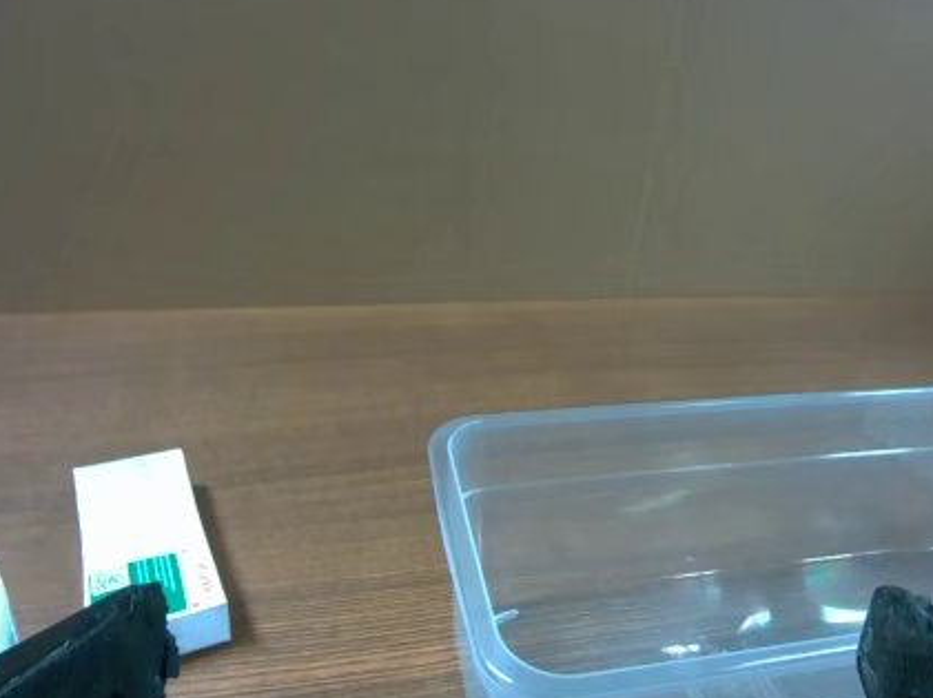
Tell me whether the jaws would still fall short of the small white box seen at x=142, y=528 once pushed 0.32 m along their axis. Yes or no?
Answer:
no
Which side of the fingers is the small white box on, and how far over? Use a full sentence.
Answer:
The lateral shift required before the jaws line up with the small white box is 0.169 m to the left.
